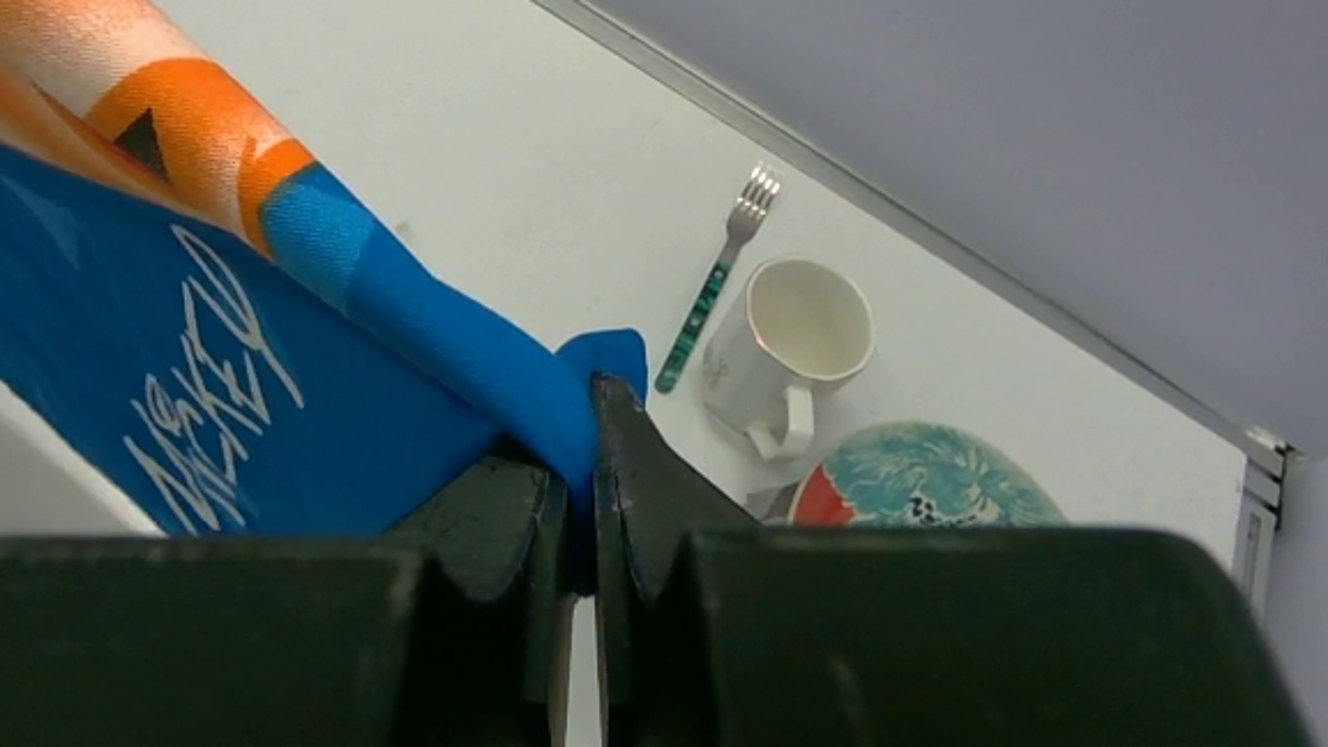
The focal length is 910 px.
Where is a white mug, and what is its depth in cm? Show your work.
Location: (798, 337)
Endpoints: (735, 430), (839, 275)
Size in the image = √((839 - 735)² + (430 - 275)²) = 187 px
Physical size ≈ 12.0 cm
Depth = focal length · physical size / size in the image = 910 · 12.0 / 187 = 58.4 cm
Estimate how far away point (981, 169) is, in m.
0.703
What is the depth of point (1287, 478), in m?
0.703
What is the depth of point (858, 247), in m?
0.715
